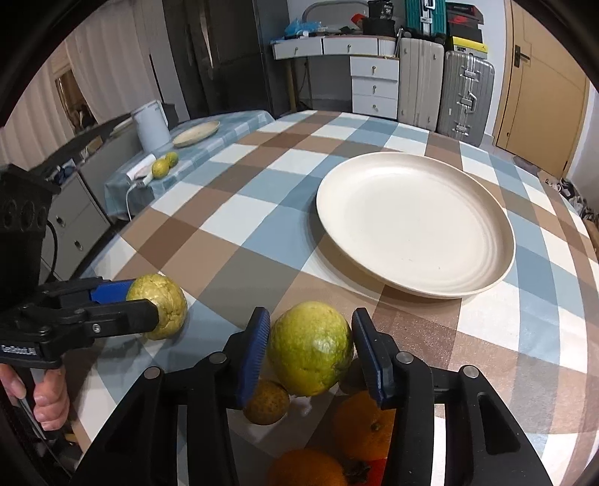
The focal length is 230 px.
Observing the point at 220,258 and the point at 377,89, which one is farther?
the point at 377,89

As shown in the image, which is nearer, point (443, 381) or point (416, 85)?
point (443, 381)

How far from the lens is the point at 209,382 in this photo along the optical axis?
6.3 centimetres

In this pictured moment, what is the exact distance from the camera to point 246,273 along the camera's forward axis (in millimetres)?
186

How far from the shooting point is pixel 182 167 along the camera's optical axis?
55.3cm

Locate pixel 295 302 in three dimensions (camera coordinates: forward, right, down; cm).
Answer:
(16.6, -1.1, 3.2)

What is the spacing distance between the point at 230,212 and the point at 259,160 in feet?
0.389

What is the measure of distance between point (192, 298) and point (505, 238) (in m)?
0.290

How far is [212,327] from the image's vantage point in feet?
0.516

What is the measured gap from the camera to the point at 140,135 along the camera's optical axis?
68.8 centimetres

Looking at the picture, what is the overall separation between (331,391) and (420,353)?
0.064 metres

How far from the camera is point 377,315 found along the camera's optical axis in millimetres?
154

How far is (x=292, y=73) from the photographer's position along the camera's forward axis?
1554 mm

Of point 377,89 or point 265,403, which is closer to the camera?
point 265,403

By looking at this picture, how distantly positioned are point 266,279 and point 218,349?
0.220 feet

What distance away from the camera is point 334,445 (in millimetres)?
101

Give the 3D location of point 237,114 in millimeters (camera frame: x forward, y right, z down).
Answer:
(839, -322, -640)

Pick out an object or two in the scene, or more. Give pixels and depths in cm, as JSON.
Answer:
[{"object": "checked table", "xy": [262, 209], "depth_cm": 23.7}, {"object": "small yellowish fruit", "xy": [267, 404], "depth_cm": 10.2}, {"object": "side table", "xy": [210, 138], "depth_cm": 67.0}, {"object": "smooth yellow-green fruit", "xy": [311, 348], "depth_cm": 9.8}, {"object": "empty cream plate", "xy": [416, 221], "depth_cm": 20.3}, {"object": "white kettle", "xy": [150, 123], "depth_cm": 66.8}]
